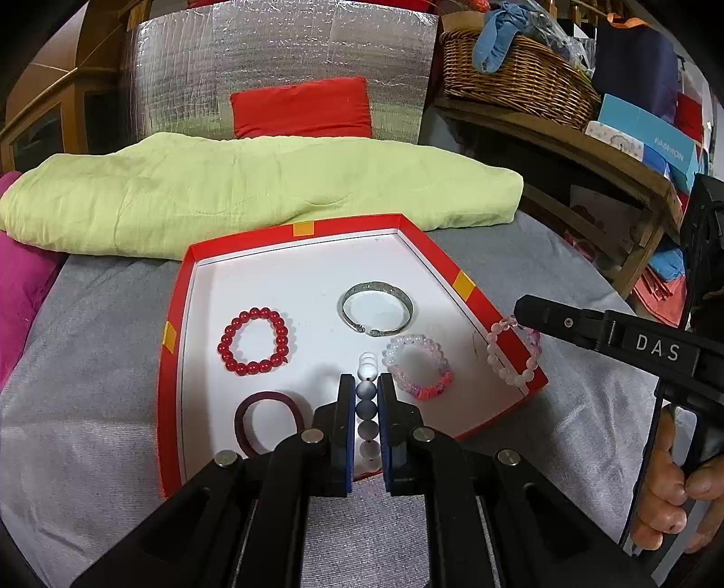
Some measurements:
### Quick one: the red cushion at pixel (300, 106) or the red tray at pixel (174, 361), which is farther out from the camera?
The red cushion.

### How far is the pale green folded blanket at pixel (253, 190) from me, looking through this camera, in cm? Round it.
29cm.

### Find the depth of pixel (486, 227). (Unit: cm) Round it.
44cm.

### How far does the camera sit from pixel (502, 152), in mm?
865mm.

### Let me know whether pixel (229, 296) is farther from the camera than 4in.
Yes.

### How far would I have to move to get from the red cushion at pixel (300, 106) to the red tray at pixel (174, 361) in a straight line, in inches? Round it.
30in.

